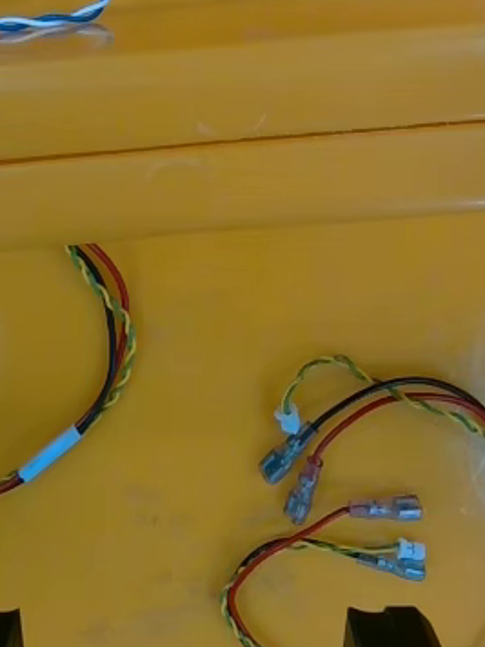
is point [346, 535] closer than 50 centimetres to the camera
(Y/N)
Y.
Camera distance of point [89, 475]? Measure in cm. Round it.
About 22 centimetres.
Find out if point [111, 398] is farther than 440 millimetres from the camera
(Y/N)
N.
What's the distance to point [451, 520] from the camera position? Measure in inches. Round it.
About 9 inches.
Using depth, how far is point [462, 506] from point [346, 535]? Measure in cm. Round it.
About 4 centimetres.
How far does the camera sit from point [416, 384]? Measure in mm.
About 211 millimetres.
